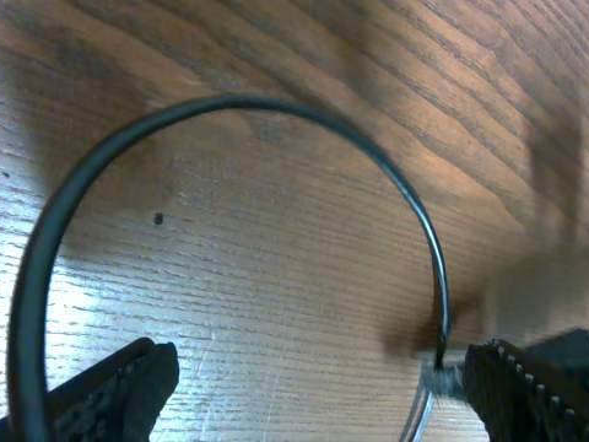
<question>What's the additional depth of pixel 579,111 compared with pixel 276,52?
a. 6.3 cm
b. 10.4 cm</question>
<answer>a</answer>
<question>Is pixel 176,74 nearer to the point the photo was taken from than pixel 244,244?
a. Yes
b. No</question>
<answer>a</answer>
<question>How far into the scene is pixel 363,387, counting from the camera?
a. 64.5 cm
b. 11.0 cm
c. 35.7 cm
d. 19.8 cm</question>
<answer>d</answer>
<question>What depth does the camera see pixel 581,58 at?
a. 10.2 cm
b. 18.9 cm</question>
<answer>b</answer>
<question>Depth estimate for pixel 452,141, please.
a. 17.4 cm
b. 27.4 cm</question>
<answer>a</answer>
